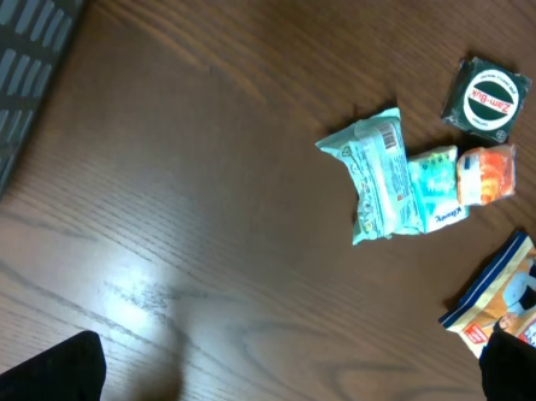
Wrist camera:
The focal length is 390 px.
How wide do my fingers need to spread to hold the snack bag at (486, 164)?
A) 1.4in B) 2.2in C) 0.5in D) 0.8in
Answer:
B
